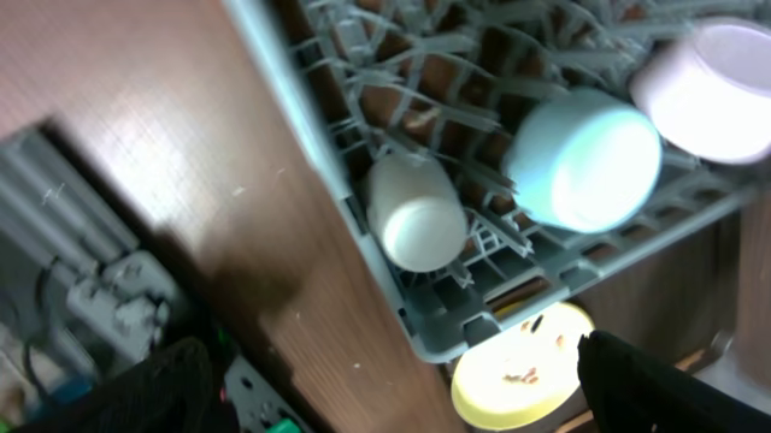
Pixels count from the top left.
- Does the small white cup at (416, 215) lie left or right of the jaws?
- right
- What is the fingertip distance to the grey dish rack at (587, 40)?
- about 35 cm
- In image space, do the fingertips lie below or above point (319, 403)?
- above
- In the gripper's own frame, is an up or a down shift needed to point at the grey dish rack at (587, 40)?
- up
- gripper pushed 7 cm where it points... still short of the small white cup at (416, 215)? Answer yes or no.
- yes
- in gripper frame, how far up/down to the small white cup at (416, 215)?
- down: 4 cm
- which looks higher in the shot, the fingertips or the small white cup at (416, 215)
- the small white cup at (416, 215)
